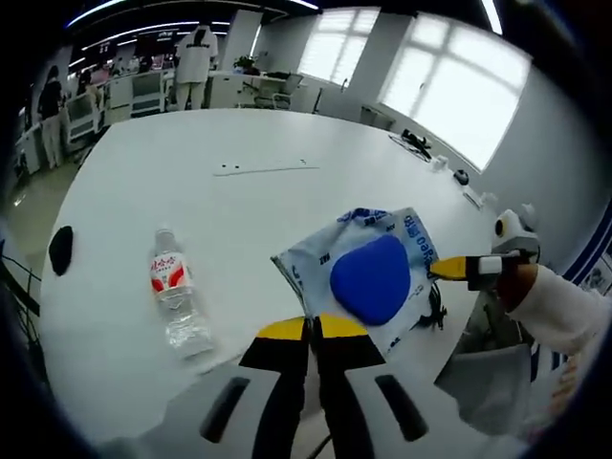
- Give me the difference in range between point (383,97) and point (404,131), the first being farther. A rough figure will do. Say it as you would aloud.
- seventy-five centimetres
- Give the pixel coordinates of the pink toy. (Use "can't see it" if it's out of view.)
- can't see it
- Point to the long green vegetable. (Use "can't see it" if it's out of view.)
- can't see it
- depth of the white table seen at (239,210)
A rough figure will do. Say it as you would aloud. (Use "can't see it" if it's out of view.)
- thirty-six centimetres
